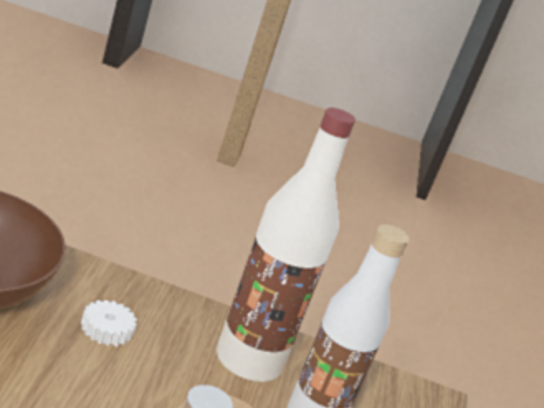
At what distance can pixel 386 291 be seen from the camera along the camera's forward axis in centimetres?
93.0

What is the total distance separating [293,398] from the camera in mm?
1001

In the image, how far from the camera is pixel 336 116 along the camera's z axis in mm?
928

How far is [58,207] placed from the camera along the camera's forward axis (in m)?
2.81

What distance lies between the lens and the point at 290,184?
0.97m

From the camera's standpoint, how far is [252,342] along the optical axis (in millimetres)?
1018

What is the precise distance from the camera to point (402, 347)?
2738mm
